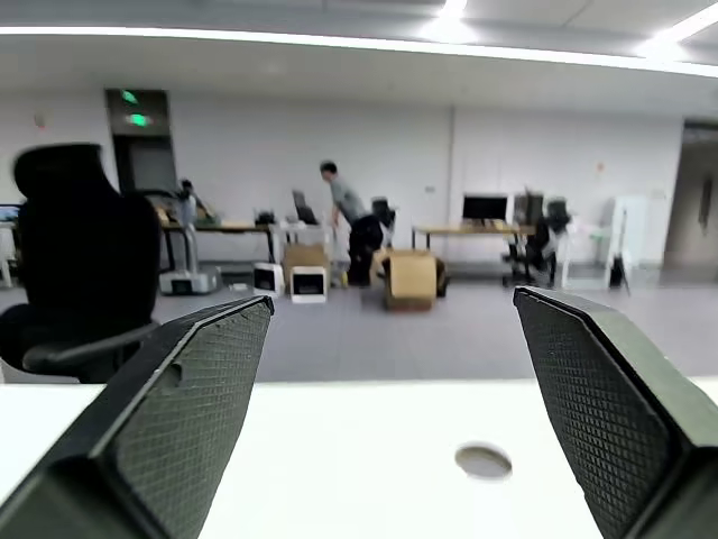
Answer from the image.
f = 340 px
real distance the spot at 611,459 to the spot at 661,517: 0.4 inches
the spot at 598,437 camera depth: 2.5 inches
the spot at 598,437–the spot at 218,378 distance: 3.0 inches
